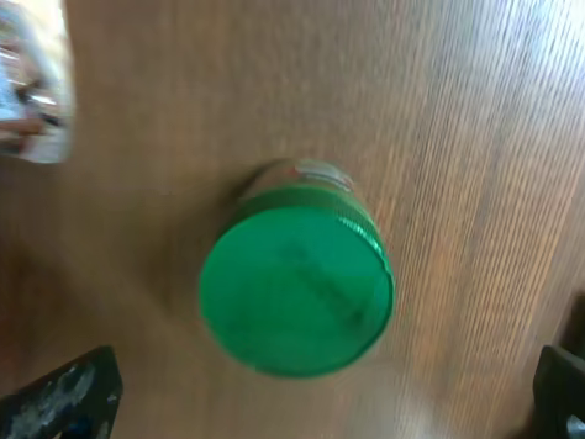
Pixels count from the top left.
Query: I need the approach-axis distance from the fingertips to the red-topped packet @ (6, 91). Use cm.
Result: 8.3
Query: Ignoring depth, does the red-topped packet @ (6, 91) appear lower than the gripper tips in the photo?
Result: no
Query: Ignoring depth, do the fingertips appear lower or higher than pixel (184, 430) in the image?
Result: higher
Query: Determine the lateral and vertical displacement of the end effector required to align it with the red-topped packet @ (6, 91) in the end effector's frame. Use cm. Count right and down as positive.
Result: -12.2, -5.3
